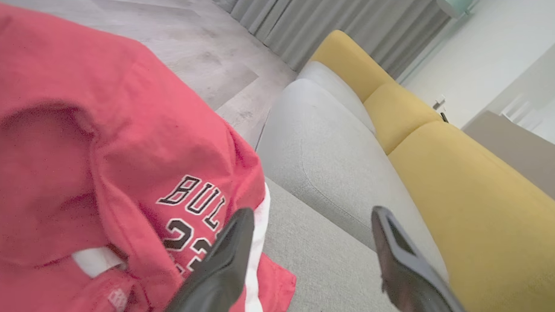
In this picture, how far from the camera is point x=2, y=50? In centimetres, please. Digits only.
10.9
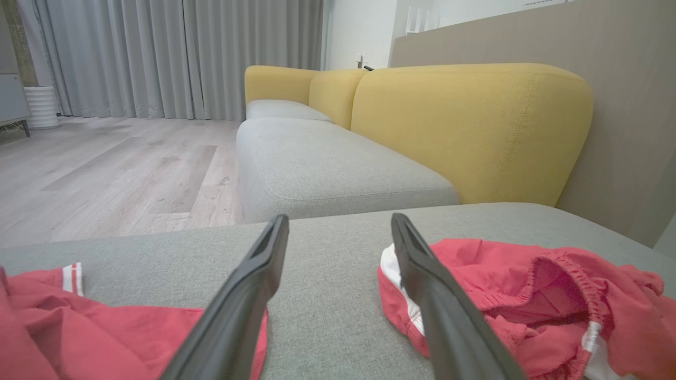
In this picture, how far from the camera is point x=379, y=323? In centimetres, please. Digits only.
21.7
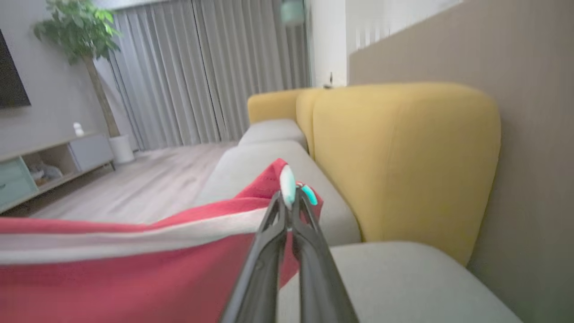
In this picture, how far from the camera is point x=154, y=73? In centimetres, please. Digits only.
321.3
